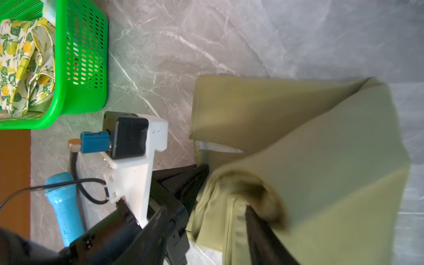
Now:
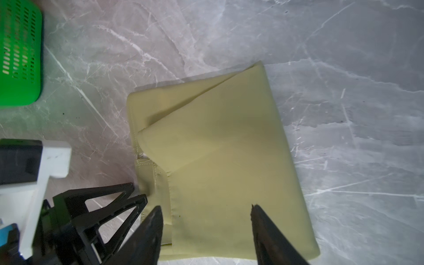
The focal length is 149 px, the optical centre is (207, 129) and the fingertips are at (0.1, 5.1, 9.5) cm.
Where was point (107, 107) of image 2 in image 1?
[175, 120]
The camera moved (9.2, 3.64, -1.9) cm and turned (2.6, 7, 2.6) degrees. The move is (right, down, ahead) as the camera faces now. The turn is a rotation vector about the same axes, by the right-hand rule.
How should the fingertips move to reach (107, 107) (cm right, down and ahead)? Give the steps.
Same point in image 1: (175, 120)
Lens distortion: small
With the camera's turn undone = (175, 120) rotated by (-2.6, -7, -2.6) degrees = (155, 129)
Disparity in x = 155 - 107 = 48 px
Pixels from centre = 155 - 207 = -52 px
Depth = (focal length * move right - pixels from centre * move ahead) / disparity = (149 * 9.2 - (-52) * (-1.9)) / 48 = (1370.8 - 98.8) / 48 = 1272 / 48 = 26.5 cm
Right of the camera: about -17.9 cm
Down from the camera: about -3.6 cm
From the fingertips = (right, down, depth) - fingertips = (-17.9, -3.6, 26.5) - (0.1, 5.1, 9.5) = (-18.0, -8.7, 17.0) cm
Would closing now pinch that exact spot? no
